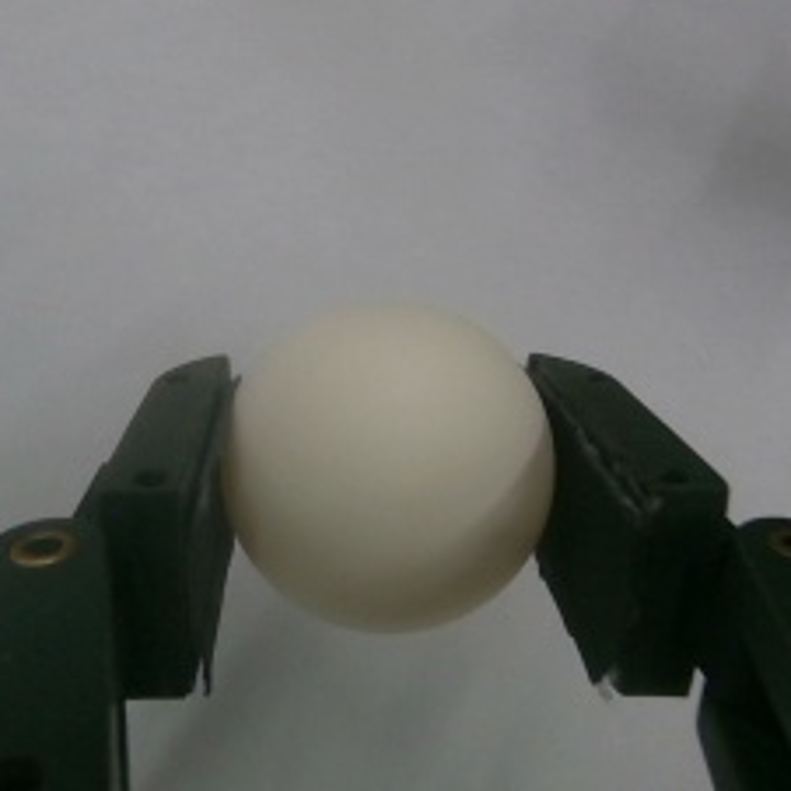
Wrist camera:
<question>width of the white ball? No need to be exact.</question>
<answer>3 centimetres</answer>
